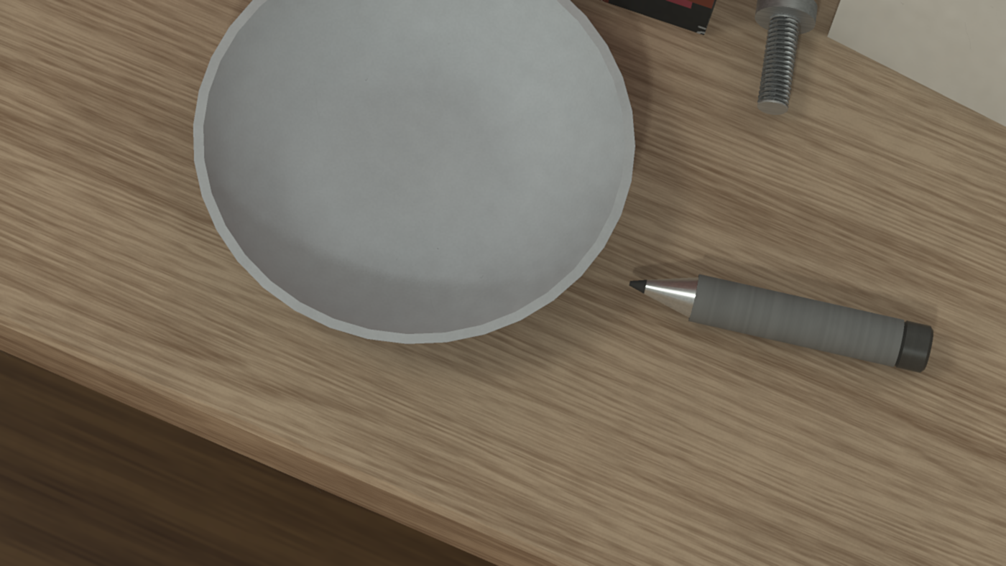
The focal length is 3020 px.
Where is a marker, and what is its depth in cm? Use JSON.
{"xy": [795, 319], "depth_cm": 90.2}
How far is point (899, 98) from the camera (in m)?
0.945
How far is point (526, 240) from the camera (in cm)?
91.3
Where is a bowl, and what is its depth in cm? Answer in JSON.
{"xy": [414, 158], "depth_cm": 92.4}
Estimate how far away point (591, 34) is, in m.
0.911
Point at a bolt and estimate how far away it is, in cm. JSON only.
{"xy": [781, 48], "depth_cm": 93.4}
